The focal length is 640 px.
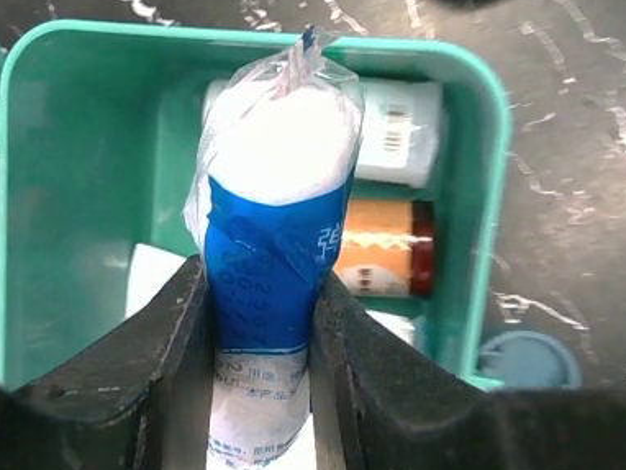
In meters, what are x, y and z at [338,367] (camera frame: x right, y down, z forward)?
(0.003, 0.018, 0.089)

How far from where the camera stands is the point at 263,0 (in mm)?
300

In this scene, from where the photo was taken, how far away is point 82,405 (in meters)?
0.068

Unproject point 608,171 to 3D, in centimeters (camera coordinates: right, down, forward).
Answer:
(13.2, -2.9, 29.5)

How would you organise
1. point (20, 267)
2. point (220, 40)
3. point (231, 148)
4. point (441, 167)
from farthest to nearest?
point (441, 167) > point (20, 267) > point (220, 40) > point (231, 148)

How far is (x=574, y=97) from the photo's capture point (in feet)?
0.953

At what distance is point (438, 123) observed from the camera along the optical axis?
10.11 inches

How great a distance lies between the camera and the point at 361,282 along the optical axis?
27.4 cm

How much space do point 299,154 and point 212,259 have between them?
26mm

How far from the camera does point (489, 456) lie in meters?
0.039

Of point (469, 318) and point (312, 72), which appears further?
point (469, 318)

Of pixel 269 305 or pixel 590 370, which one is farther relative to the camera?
pixel 590 370

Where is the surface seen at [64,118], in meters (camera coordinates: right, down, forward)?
(-0.093, -0.043, 0.232)

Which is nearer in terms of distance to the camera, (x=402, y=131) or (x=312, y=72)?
(x=312, y=72)

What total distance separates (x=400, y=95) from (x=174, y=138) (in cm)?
11.9

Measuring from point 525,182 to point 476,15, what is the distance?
0.079 m

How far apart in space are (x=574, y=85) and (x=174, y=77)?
18.5 cm

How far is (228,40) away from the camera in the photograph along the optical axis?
0.602 feet

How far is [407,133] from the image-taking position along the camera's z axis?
0.257m

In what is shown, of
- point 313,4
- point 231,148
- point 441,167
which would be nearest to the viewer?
point 231,148

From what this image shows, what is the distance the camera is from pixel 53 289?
0.243 m

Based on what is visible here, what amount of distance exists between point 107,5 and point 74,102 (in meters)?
0.100

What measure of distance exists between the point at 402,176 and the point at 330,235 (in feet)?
0.507
